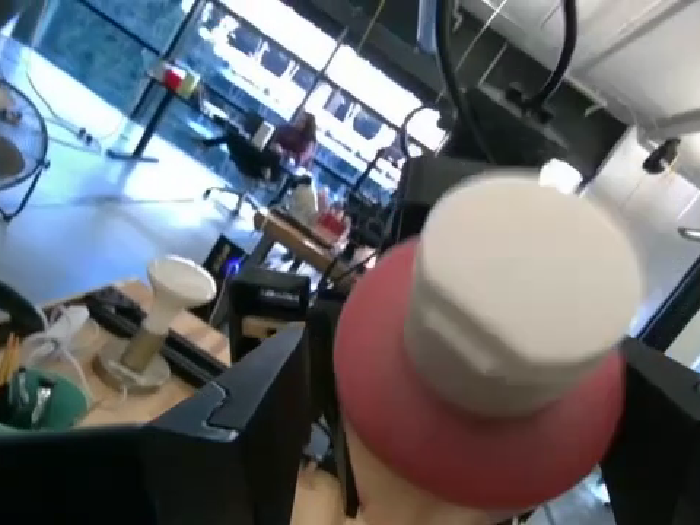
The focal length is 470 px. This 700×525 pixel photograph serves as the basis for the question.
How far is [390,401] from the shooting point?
7.4cm

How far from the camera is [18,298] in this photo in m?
0.636

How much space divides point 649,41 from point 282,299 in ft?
13.832

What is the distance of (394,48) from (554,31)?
145.2 centimetres

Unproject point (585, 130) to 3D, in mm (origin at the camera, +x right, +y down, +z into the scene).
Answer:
(2341, -1314, 4493)

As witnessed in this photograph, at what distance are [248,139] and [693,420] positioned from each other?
4.562m

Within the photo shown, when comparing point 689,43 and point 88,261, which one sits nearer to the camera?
point 88,261

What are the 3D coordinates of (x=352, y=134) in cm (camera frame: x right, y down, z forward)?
(3.0, -120.8, 451.2)

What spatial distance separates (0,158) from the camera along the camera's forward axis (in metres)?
2.503

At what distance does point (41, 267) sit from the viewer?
2386 mm

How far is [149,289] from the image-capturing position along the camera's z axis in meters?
0.931

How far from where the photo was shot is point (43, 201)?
292.0 cm

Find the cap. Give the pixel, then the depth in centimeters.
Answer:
(524, 285), 5.7 centimeters

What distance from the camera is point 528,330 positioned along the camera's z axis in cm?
5.5

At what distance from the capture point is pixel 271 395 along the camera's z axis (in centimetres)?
7.9

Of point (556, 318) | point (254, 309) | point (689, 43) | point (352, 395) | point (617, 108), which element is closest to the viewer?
point (556, 318)

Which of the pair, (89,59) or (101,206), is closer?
(101,206)

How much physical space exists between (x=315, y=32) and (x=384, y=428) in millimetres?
4850
